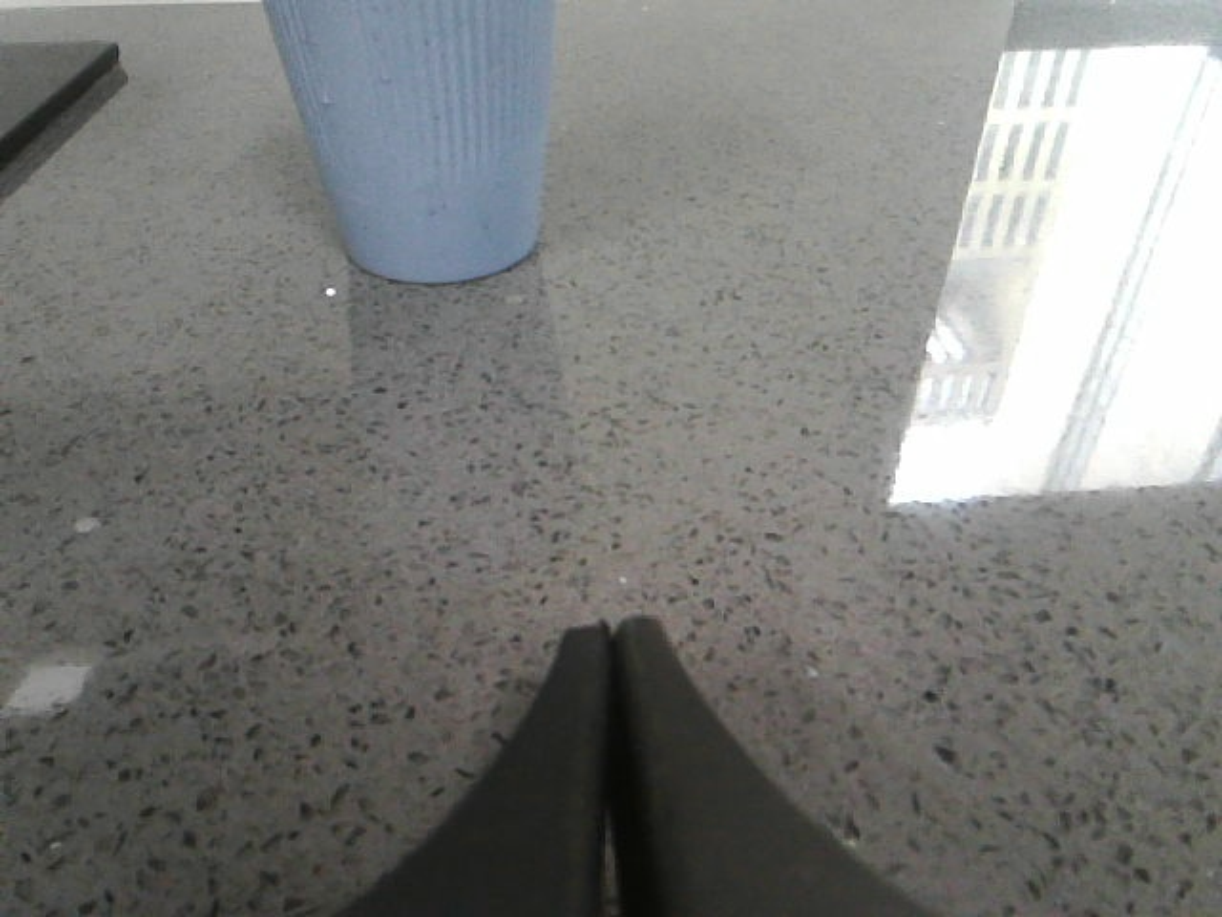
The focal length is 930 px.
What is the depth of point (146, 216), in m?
0.294
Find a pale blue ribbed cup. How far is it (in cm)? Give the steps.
Pixel: (415, 125)
Opposite edges: (312, 142), (547, 142)
Size in pixels = 547 - 312 = 235 px
Physical size ~ 6.1 cm
Depth = focal length * physical size / size in pixels = 930 * 6.1 / 235 = 24.1 cm
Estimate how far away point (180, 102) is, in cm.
38.0
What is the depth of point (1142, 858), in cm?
13.2
